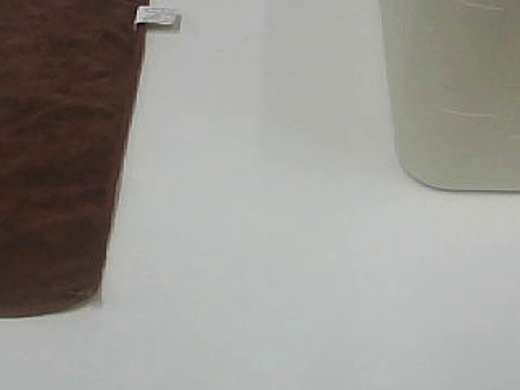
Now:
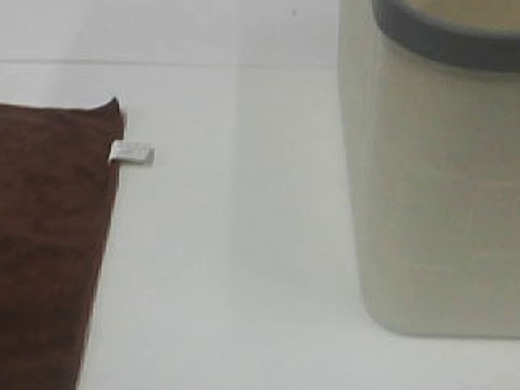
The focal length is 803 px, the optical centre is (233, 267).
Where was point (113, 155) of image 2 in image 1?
[139, 20]
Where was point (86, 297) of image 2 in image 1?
[116, 155]
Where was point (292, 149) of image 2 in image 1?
[322, 14]
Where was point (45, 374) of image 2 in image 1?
[78, 226]
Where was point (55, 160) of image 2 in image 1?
[80, 25]
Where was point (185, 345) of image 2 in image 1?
[217, 200]
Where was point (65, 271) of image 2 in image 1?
[94, 131]
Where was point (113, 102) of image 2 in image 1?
out of view
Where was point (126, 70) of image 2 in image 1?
out of view
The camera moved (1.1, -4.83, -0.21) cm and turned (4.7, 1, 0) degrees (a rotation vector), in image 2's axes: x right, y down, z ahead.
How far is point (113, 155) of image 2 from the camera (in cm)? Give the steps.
In image 1: (139, 20)
Lens distortion: small
Without the rotation = (139, 20) rotated by (-4.7, -1, 0) degrees = (127, 90)
Shift in y = 90 - 155 = -65 px
Pixels from centre = 90 - 267 = -177 px
Depth = (focal length * move down - pixels from centre * move ahead) / shift = (803 * (-4.83) - (-177) * (-0.21)) / (-65) = (-3878.49 - 37.17) / (-65) = -3915.66 / (-65) = 60.2 cm
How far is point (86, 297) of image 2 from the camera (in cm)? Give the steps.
In image 1: (116, 155)
Lens distortion: small
Without the rotation = (116, 155) rotated by (-4.7, -1, 0) degrees = (103, 221)
Shift in y = 221 - 297 = -76 px
Pixels from centre = 221 - 267 = -46 px
Depth = (focal length * move down - pixels from centre * move ahead) / shift = (803 * (-4.83) - (-46) * (-0.21)) / (-76) = (-3878.49 - 9.66) / (-76) = -3888.15 / (-76) = 51.2 cm
